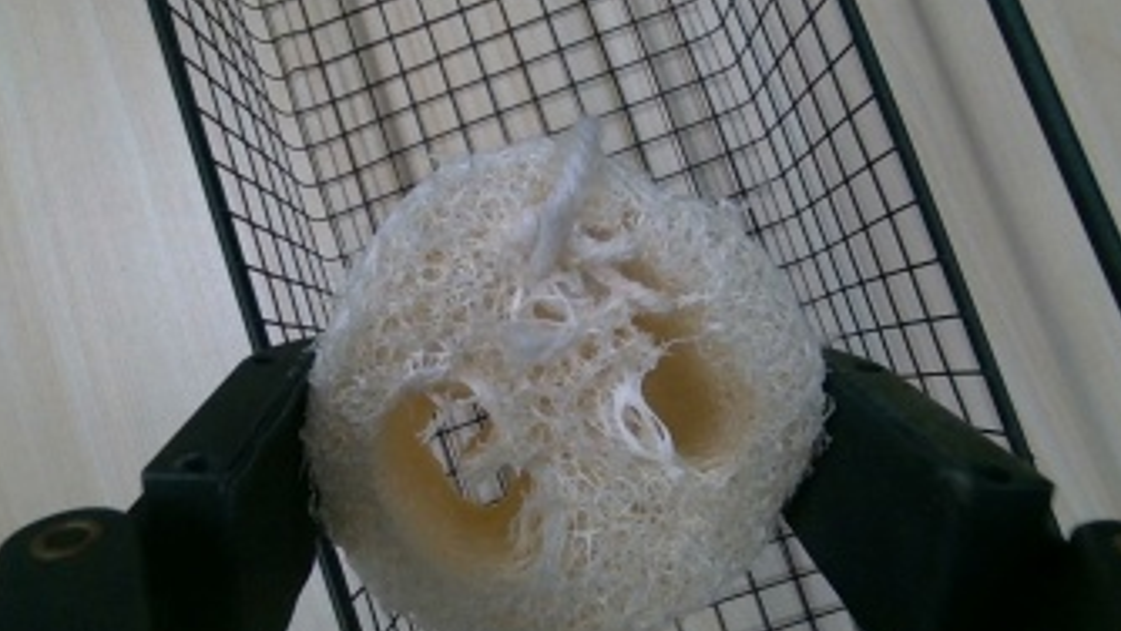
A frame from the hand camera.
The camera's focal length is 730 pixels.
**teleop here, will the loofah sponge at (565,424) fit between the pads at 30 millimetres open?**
no

